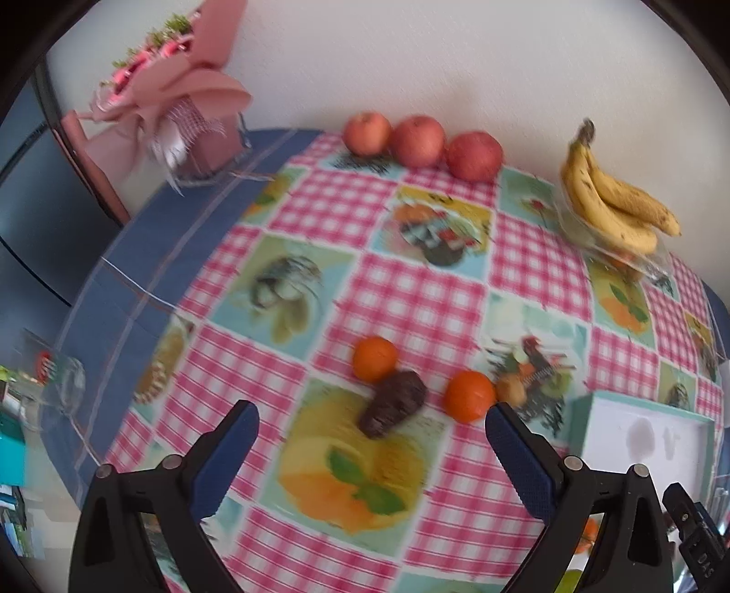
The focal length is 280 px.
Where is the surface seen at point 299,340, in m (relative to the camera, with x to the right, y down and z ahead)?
(-0.060, 0.016, 0.233)

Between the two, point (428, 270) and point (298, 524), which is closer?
point (298, 524)

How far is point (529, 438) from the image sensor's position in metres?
0.076

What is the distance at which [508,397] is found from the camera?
18.7 cm

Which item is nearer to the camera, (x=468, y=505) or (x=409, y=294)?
(x=468, y=505)

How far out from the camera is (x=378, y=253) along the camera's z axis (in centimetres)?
26.7

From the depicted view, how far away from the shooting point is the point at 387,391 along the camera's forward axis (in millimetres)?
181

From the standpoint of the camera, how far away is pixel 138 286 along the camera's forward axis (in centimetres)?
27.3

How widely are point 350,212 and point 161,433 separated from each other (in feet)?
0.991

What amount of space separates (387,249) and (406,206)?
68mm

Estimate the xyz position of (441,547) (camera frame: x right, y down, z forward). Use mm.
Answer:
(54, 168, 153)

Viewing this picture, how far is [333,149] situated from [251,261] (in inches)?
9.21

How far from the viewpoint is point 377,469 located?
18.5 centimetres

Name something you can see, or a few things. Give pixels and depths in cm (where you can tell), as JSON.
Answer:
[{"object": "small brown fruit", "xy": [510, 388], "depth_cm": 18.7}, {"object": "dark avocado", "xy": [393, 402], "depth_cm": 17.7}, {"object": "orange", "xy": [375, 358], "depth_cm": 19.5}, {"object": "clear bowl", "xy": [639, 264]}, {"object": "checked cloth", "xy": [411, 291], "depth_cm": 24.8}]

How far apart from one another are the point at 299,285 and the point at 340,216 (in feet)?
0.312

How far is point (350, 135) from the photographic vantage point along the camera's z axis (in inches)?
12.80

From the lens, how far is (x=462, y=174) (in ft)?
1.015

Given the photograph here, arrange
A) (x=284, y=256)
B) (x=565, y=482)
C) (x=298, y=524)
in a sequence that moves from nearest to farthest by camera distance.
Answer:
(x=565, y=482) → (x=298, y=524) → (x=284, y=256)
